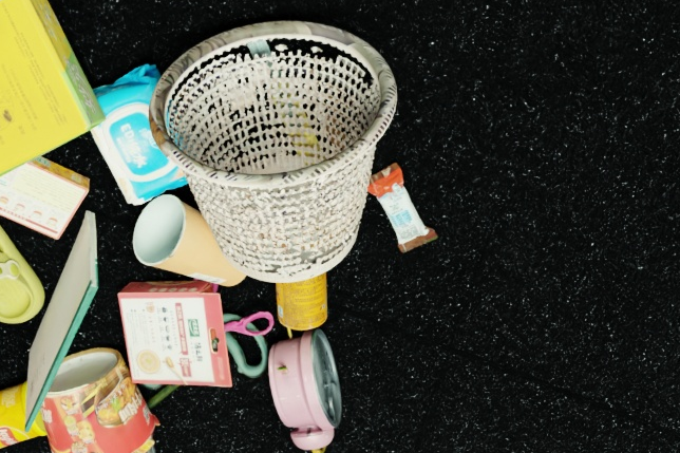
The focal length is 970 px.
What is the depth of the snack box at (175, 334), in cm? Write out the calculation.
Opposite edges: (123, 332), (225, 332)
Physical span: about 11.7 cm
Span in pixels = 225 - 123 = 102 px
Depth = focal length * physical span / span in pixels = 970 * 11.7 / 102 = 111.3 cm
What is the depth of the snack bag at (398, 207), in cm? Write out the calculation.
Opposite edges: (380, 170), (421, 246)
Physical span: about 9.5 cm
Span in pixels = sqrt((421 - 380)^2 + (246 - 170)^2) = 86 px
Depth = focal length * physical span / span in pixels = 970 * 9.5 / 86 = 107.2 cm
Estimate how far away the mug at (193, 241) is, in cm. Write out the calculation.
Opposite edges: (132, 243), (245, 275)
Physical span: about 12.8 cm
Span in pixels = sqrt((245 - 132)^2 + (275 - 243)^2) = 117 px
Depth = focal length * physical span / span in pixels = 970 * 12.8 / 117 = 106.1 cm
